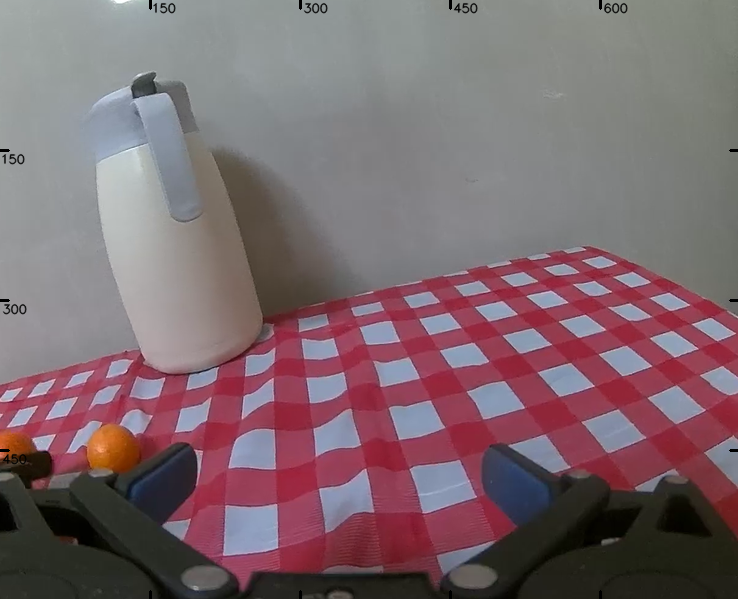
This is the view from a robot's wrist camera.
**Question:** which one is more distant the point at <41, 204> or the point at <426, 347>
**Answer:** The point at <41, 204> lies farther out.

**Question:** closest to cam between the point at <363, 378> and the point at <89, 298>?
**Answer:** The point at <363, 378> is the nearer one.

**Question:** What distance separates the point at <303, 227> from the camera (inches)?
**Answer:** 20.0 in from the camera.

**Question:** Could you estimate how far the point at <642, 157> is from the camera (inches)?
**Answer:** Maybe 22.1 in.

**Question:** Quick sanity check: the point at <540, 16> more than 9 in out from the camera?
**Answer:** Yep.

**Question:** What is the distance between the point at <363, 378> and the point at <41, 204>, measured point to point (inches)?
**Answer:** Estimated: 17.2 in.

